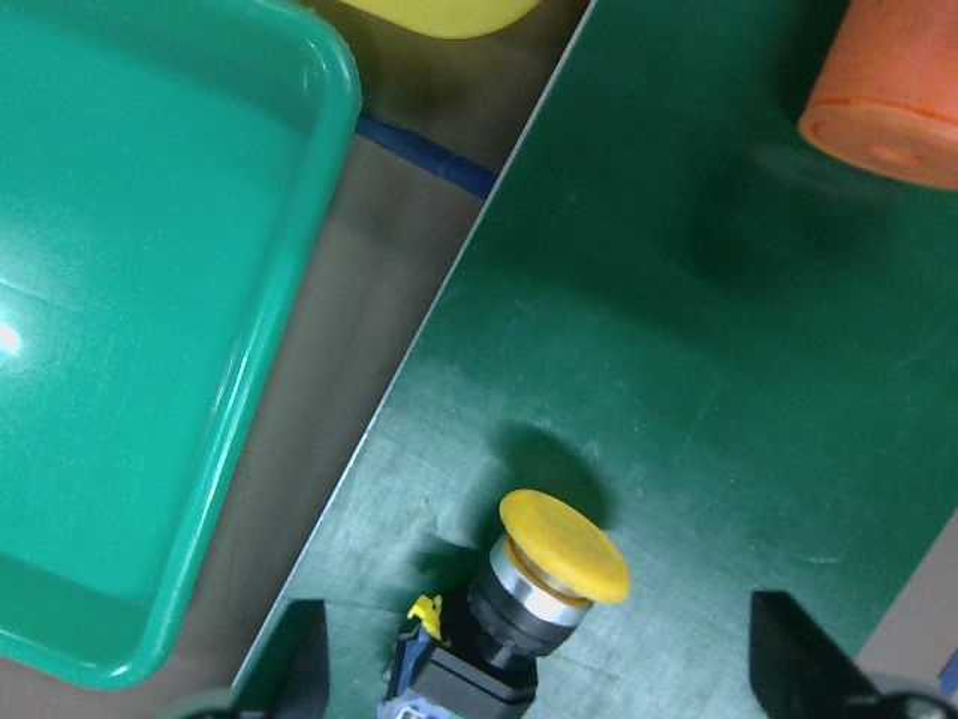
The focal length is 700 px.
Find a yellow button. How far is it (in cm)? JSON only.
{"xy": [550, 532], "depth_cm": 17.9}
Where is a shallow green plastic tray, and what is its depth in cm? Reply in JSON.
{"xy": [174, 134], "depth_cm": 24.5}
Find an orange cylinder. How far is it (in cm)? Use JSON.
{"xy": [883, 104], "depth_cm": 13.8}
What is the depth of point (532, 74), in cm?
24.0
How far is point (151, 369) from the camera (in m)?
0.259
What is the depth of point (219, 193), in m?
0.248
